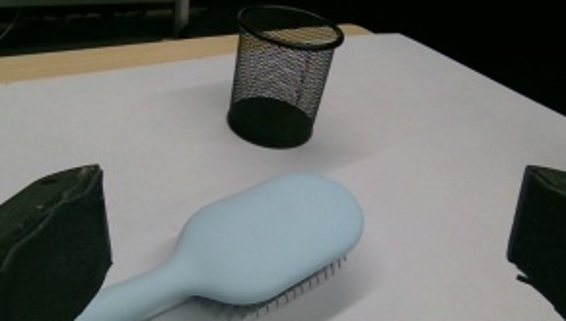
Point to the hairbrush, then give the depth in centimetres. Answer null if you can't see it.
(259, 240), 23.4 centimetres
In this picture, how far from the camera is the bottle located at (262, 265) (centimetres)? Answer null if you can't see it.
null
